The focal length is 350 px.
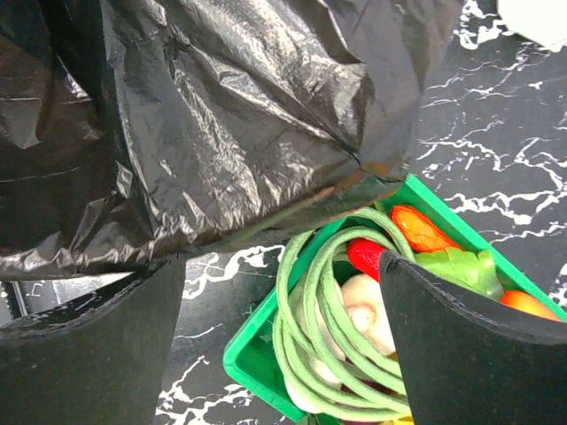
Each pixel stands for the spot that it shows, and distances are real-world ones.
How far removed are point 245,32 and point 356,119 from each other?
3.7 cm

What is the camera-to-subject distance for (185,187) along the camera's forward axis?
0.094 meters

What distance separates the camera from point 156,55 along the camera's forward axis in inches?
3.74

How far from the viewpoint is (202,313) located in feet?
1.186

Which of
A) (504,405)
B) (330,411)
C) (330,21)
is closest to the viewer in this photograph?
(504,405)

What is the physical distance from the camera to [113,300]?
9.1cm

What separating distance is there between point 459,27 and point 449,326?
422 mm

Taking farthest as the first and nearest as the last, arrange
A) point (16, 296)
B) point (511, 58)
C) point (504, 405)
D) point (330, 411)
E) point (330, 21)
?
point (511, 58)
point (16, 296)
point (330, 411)
point (330, 21)
point (504, 405)

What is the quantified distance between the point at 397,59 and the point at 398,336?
9.0 centimetres

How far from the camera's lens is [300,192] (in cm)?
9.6

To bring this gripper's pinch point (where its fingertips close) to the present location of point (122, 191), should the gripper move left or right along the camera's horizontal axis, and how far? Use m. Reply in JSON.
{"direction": "left", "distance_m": 0.045}

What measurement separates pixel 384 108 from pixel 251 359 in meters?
0.300

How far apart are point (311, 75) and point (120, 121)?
0.053 meters

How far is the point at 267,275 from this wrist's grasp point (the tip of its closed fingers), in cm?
22.6

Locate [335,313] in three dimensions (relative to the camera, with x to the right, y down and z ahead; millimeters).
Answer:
(40, 81, 289)

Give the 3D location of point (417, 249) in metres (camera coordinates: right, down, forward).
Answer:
(0.129, 0.033, 0.343)

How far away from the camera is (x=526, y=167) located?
1.347 feet

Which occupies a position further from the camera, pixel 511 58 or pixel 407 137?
pixel 511 58

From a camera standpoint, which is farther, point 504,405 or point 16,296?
point 16,296

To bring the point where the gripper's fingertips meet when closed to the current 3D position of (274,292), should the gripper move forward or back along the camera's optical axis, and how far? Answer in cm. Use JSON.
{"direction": "forward", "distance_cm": 16.5}

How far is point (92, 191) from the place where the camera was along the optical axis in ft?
0.326

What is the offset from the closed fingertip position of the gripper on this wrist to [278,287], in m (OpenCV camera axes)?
(-0.005, 0.040, 0.142)

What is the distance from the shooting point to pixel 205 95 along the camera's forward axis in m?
0.095

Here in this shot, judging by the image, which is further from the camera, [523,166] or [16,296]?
[523,166]

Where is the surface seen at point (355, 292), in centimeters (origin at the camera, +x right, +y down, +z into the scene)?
(6.8, 7.6, 34.5)

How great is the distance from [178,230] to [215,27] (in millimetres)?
55

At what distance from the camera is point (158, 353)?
0.114 meters
